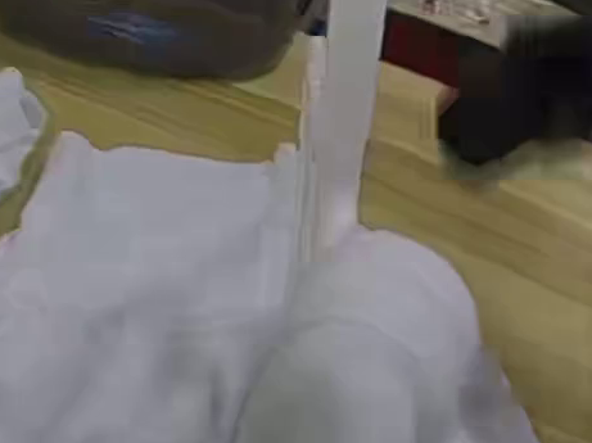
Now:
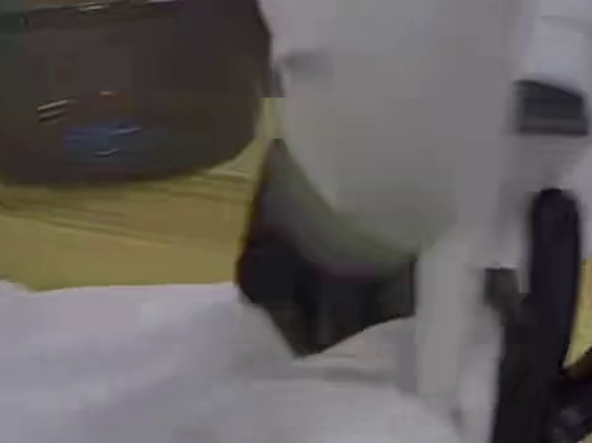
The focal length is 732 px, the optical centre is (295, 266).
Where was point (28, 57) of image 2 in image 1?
out of view
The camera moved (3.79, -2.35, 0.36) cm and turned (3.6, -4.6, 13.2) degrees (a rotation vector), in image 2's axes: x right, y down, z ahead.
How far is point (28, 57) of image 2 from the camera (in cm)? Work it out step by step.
Same point in image 1: out of view, so can't triangulate
Estimated depth ≈ 50.1 cm
